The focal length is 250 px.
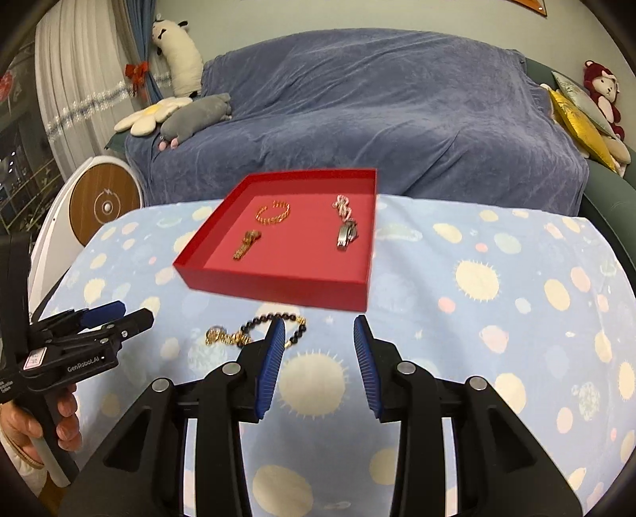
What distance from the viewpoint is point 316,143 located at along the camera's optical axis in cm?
79.3

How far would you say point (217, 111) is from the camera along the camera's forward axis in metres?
1.089

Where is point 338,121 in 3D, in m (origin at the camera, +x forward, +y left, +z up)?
(0.798, -0.073, 0.501)

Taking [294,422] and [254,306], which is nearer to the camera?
[294,422]

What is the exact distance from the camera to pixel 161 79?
126.4cm

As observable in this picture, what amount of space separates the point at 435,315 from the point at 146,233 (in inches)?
21.81

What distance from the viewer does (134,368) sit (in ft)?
0.709

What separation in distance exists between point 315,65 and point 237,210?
1.050m

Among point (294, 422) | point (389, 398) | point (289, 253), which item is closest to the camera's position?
point (389, 398)

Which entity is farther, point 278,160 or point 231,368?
point 278,160

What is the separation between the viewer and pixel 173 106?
0.973 metres

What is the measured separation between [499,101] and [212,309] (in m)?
1.378

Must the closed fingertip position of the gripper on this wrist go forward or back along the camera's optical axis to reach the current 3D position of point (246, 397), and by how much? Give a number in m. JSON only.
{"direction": "back", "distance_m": 0.062}

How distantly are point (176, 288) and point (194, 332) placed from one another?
0.091 meters

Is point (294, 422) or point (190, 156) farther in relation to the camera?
point (190, 156)

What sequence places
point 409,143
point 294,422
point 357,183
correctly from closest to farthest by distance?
point 294,422
point 357,183
point 409,143

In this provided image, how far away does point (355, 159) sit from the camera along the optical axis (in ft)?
2.563

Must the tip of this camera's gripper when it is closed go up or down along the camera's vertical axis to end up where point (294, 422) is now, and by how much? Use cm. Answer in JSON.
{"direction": "down", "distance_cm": 10.4}

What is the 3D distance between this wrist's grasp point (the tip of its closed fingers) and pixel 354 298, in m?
0.109

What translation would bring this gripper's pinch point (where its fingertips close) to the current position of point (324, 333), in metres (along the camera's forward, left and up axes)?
(0.108, -0.005, -0.039)

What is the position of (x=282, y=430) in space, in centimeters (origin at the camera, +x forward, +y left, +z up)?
(17.0, 3.0, -14.7)

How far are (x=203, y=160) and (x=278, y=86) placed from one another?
0.588 meters

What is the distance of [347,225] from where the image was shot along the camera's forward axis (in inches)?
12.78

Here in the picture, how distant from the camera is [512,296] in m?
0.226

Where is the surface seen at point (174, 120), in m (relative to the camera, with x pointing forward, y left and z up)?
(0.949, 0.735, 0.703)

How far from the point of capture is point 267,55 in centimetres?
107.5

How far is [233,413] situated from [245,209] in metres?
0.409
